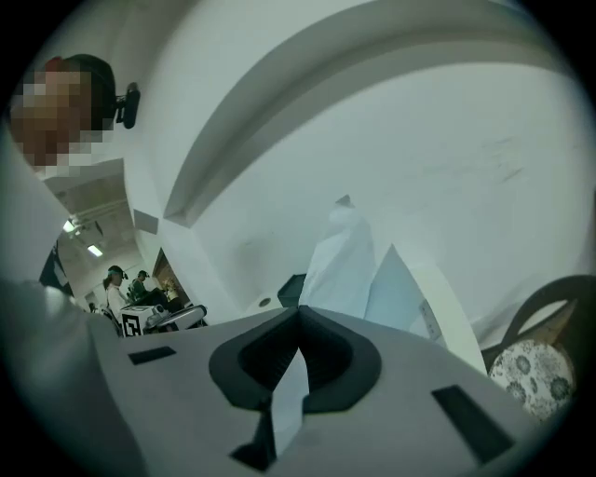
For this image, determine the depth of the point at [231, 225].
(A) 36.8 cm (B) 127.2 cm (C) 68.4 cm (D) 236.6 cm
(C) 68.4 cm

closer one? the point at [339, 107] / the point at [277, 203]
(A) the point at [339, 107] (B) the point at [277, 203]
(A) the point at [339, 107]

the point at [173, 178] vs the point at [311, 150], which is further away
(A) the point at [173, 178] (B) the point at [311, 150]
(A) the point at [173, 178]

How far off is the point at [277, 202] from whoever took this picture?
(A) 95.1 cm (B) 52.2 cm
(B) 52.2 cm

